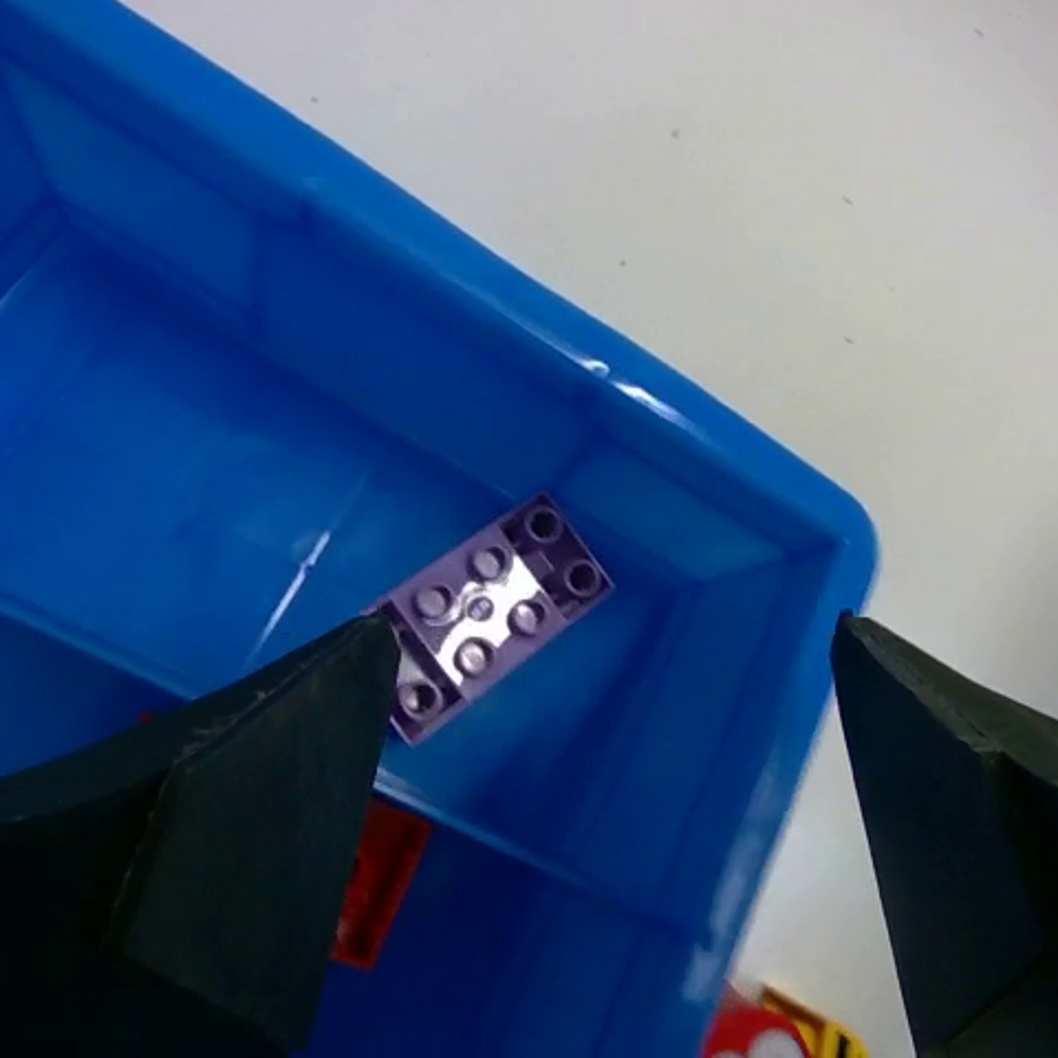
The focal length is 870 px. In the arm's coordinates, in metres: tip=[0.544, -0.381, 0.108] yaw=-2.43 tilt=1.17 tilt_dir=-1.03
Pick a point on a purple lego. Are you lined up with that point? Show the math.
Purple lego: pixel (497, 596)
Spot straight below the gripper: (507, 682)
Offset right in the image ≈ -0.008 m
Offset up in the image ≈ 0.017 m
Image right, in the arm's axes = (cos(yaw), sin(yaw)) = (cos(-2.43), sin(-2.43)) = (-0.757, -0.653)
Image up, in the arm's axes = (-sin(yaw), cos(yaw)) = (0.653, -0.757)
Move = offset right * image right + offset up * image up = -0.008 * (-0.757, -0.653) + 0.017 * (0.653, -0.757) = (0.017, -0.008) m
New position = tip + move = (0.544, -0.381) + (0.017, -0.008) = (0.561, -0.389) m
Distance to move = sqrt(0.017^2 + (-0.008)^2) = 0.019 m
Lined up (within 0.02 m)? 0.019 < 0.02, so yes
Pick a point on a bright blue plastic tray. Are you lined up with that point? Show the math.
Bright blue plastic tray: pixel (236, 384)
Spot straight below the gripper: (507, 682)
Offset right in the image ≈ -0.071 m
Offset up in the image ≈ 0.069 m
Image right, in the arm's axes = (cos(yaw), sin(yaw)) = (cos(-2.43), sin(-2.43)) = (-0.757, -0.653)
Image up, in the arm's axes = (-sin(yaw), cos(yaw)) = (0.653, -0.757)
Move = offset right * image right + offset up * image up = -0.071 * (-0.757, -0.653) + 0.069 * (0.653, -0.757) = (0.099, -0.006) m
New position = tip + move = (0.544, -0.381) + (0.099, -0.006) = (0.643, -0.387) m
Distance to move = sqrt(0.099^2 + (-0.006)^2) = 0.099 m
Lined up (within 0.02 m)? 0.099 >= 0.02, so no
